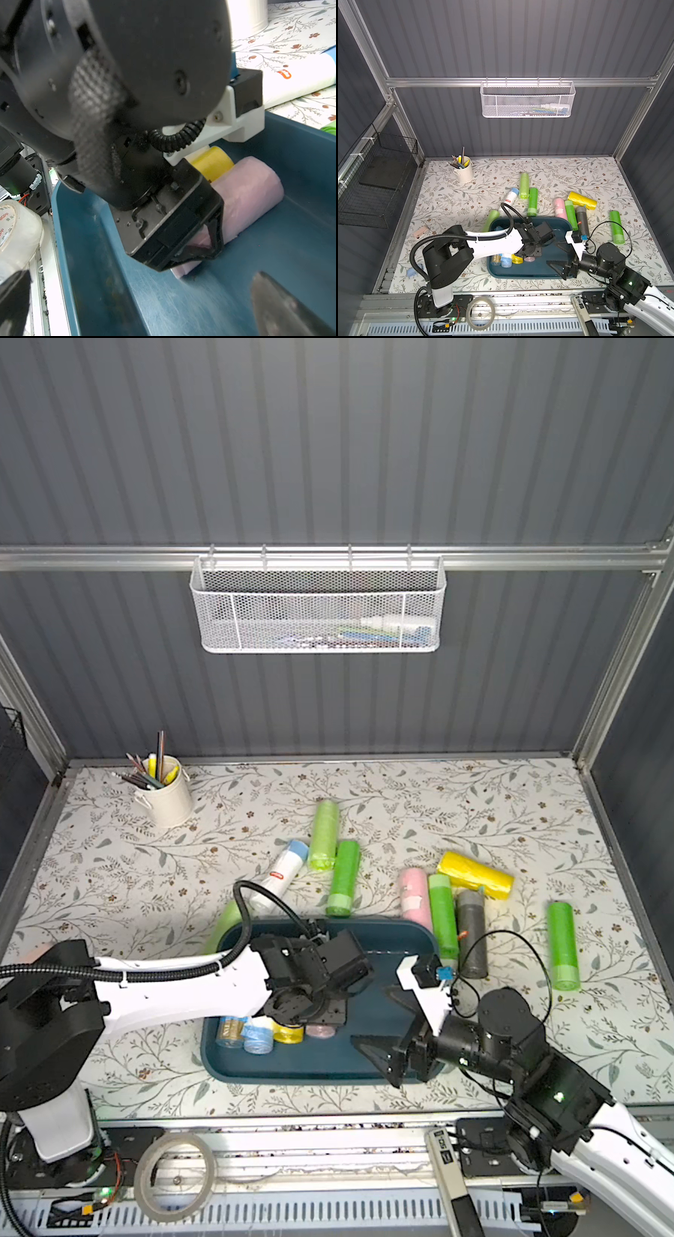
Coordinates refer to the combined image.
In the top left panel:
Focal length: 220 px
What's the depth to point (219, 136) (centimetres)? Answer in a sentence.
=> Seen from the camera, point (219, 136) lies at a depth of 16.6 cm.
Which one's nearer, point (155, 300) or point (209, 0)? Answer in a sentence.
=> Measured from the camera, the closer of point (155, 300) and point (209, 0) is point (209, 0).
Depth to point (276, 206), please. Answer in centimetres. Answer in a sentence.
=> The distance between the camera and point (276, 206) comes out to 24.6 cm.
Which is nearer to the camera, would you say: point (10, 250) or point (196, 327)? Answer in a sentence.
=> Weighing point (10, 250) against point (196, 327) for camera distance, the nearer is point (196, 327).
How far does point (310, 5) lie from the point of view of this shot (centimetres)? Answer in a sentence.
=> The picture puts point (310, 5) at a depth of 52.5 cm.
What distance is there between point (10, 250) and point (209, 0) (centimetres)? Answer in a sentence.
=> Taking depth into account, point (10, 250) and point (209, 0) are 34.6 cm apart.
